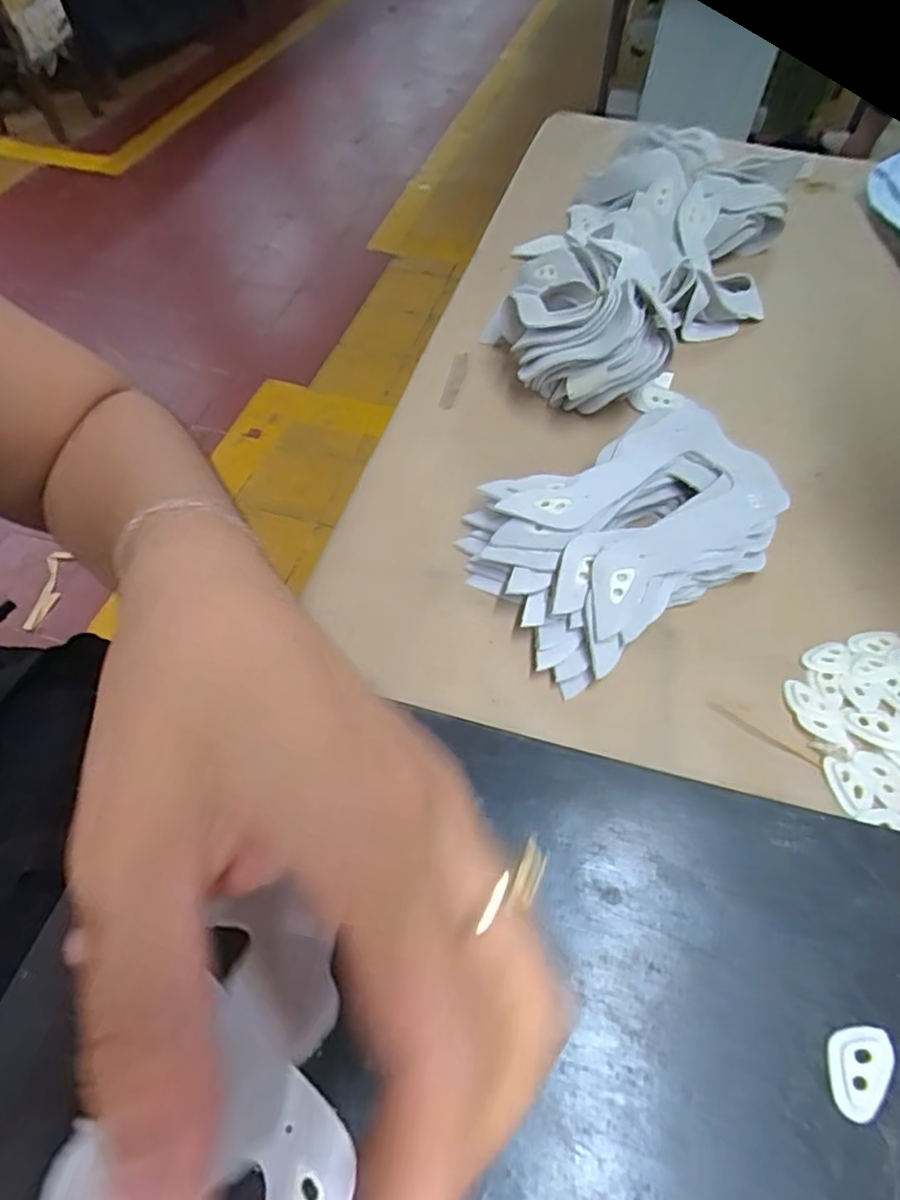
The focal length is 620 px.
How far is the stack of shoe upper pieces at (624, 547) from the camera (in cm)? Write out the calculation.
Opposite edges: (518, 623), (760, 456)
True size: about 14.8 cm
Apparent size = sqrt((760 - 518)^2 + (623 - 456)^2) = 294 px
Depth = focal length * true size / apparent size = 620 * 14.8 / 294 = 31.2 cm
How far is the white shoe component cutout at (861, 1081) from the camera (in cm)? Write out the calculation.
Opposite edges: (861, 1025), (861, 1125)
True size: about 3.0 cm
Apparent size = 1125 - 1025 = 100 px
Depth = focal length * true size / apparent size = 620 * 3.0 / 100 = 18.6 cm
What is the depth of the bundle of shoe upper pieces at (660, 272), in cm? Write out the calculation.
Opposite edges: (792, 154), (546, 402)
True size: about 24.0 cm
Apparent size = sqrt((792 - 546)^2 + (402 - 154)^2) = 349 px
Depth = focal length * true size / apparent size = 620 * 24.0 / 349 = 42.6 cm
